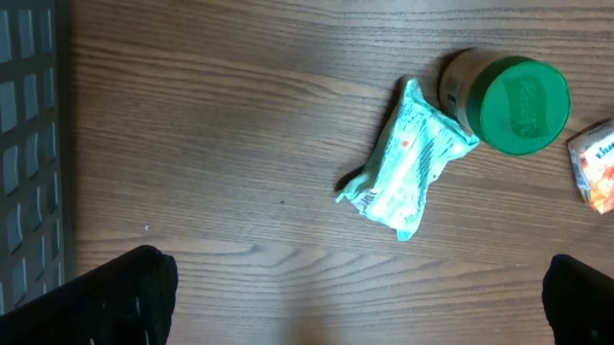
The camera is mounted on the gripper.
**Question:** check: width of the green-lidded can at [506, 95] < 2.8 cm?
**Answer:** no

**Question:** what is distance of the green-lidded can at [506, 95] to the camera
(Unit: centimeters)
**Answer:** about 25.4 cm

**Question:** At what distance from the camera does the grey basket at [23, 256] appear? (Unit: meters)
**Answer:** about 0.233 m

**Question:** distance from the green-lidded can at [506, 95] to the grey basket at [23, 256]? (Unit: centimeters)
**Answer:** about 31.4 cm

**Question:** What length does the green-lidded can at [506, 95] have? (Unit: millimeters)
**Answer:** about 95 mm

